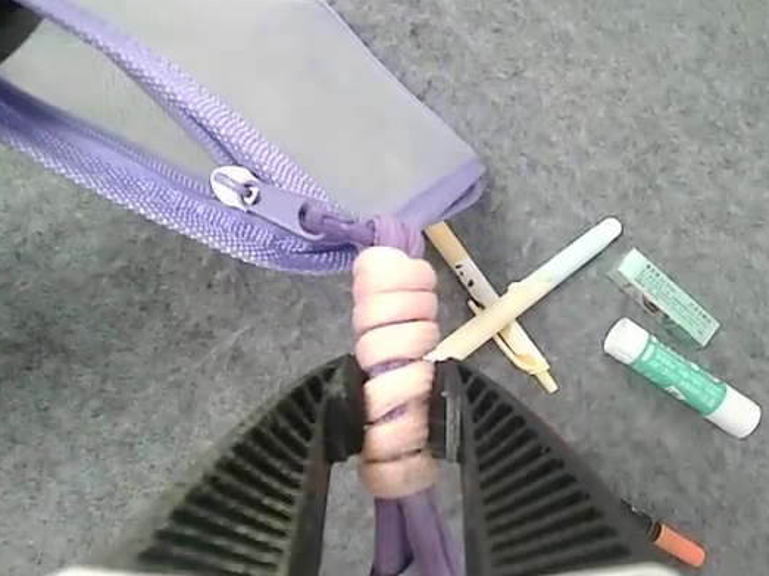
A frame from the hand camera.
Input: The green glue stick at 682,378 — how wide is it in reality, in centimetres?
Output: 1.9
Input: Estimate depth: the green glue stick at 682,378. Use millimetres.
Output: 322
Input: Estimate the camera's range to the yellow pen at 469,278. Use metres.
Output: 0.328
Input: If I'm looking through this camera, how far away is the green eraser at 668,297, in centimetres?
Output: 33.7
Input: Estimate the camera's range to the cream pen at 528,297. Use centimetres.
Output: 32.3
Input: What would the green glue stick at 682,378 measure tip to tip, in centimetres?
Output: 8.4
